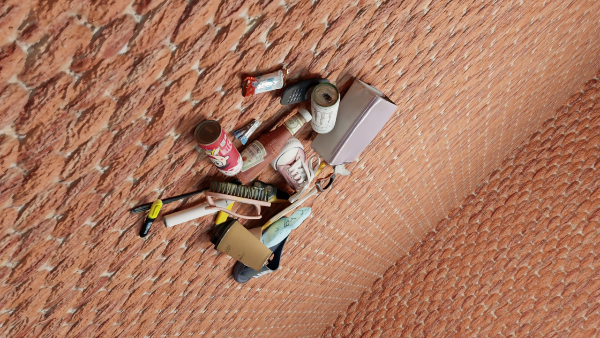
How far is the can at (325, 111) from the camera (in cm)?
92.1
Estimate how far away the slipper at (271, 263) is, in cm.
129.0
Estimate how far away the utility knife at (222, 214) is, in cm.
101.2
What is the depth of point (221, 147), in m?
0.799
